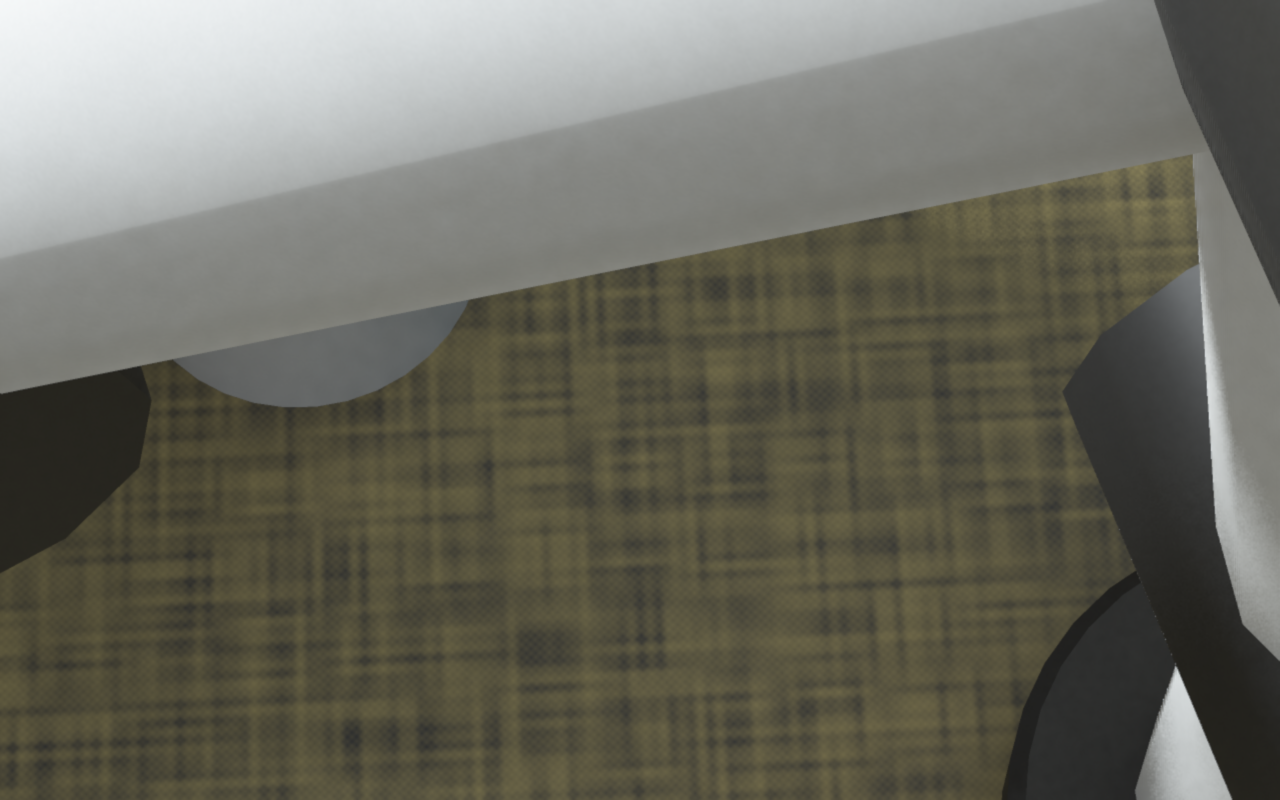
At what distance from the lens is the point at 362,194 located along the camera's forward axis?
17.56 inches

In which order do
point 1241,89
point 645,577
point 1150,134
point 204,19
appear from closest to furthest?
point 1241,89 → point 1150,134 → point 204,19 → point 645,577

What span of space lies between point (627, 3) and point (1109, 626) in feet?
1.527

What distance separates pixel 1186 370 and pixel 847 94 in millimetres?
274

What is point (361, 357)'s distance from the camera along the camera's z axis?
0.895 meters

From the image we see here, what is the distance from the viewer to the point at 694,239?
44.6cm

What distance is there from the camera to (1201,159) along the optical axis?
1.603ft

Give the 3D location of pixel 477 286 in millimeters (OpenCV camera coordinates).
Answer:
(-21, -14, 468)

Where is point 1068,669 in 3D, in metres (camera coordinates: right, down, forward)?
(0.098, 0.062, 0.848)

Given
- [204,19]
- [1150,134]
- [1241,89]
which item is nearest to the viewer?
[1241,89]

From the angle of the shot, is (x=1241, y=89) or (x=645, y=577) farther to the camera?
(x=645, y=577)

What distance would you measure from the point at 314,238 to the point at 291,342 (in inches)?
16.61

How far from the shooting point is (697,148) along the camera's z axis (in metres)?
0.420

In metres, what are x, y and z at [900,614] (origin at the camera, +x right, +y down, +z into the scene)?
(0.063, 0.052, 0.891)

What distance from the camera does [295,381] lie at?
0.900 m

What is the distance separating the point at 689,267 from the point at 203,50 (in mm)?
486

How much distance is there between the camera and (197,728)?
0.884m

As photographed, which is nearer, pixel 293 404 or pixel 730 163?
pixel 730 163

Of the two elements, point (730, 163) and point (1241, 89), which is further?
point (730, 163)

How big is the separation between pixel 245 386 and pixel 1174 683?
0.850ft

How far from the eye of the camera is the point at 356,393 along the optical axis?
913mm

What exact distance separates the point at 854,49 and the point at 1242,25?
0.186 feet

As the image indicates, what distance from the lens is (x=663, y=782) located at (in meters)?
0.877
